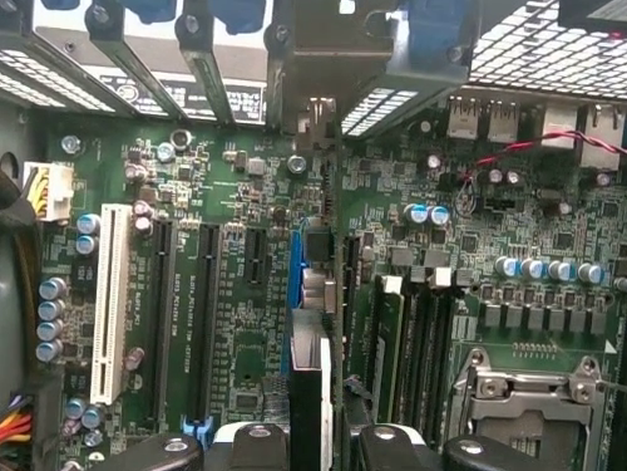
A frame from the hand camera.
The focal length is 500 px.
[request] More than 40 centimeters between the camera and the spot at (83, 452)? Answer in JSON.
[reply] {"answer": false}
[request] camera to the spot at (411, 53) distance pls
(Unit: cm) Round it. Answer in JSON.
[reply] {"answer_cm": 12}
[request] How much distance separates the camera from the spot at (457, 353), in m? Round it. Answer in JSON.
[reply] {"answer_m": 0.24}
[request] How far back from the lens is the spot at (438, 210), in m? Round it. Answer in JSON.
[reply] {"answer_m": 0.22}
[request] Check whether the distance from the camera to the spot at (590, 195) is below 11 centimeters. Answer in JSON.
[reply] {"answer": false}
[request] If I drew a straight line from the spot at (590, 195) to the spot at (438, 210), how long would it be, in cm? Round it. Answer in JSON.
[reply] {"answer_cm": 8}
